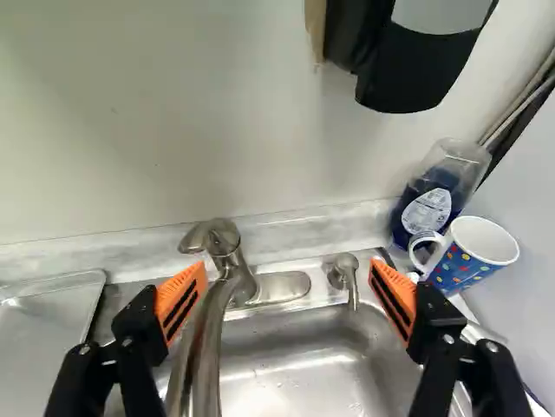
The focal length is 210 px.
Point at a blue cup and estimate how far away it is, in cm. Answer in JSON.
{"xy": [474, 248], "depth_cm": 29.6}
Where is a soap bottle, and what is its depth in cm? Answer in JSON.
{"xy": [449, 174], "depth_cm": 29.4}
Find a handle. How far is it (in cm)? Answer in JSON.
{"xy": [425, 236], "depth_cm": 32.2}
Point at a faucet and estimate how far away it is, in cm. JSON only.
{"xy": [193, 387], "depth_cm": 14.1}
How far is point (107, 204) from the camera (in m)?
0.33
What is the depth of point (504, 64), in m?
0.26
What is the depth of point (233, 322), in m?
0.37
